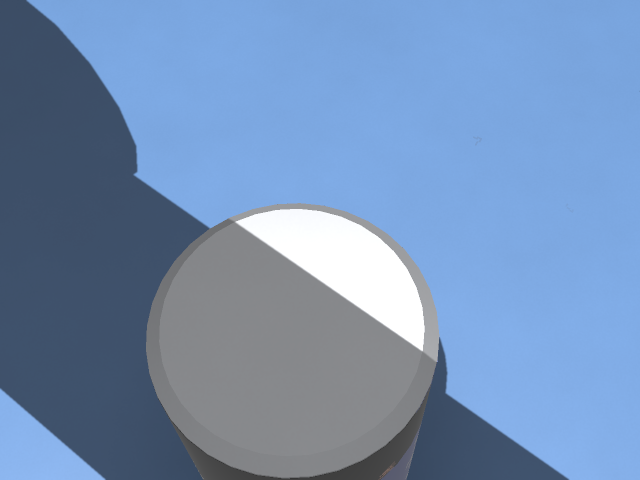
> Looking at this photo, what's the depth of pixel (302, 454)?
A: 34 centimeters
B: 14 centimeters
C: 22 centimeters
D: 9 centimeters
C
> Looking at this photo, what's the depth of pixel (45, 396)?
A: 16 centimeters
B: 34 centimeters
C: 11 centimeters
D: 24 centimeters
B
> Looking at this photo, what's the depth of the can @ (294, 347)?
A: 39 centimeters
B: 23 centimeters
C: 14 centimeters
B
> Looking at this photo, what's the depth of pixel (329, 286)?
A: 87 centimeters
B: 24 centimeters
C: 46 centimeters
B
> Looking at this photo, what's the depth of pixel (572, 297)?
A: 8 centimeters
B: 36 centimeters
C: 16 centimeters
B
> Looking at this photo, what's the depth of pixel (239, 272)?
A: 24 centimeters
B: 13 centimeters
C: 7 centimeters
A
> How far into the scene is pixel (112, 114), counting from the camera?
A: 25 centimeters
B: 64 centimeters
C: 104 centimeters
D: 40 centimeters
D
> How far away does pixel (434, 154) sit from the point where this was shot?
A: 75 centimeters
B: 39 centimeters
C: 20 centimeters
B
